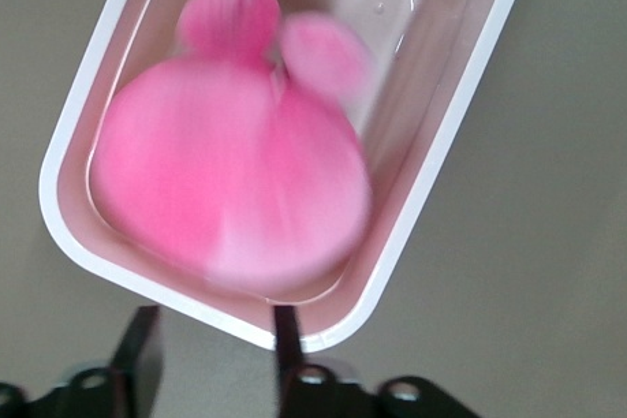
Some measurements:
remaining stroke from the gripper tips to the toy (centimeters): 17.6
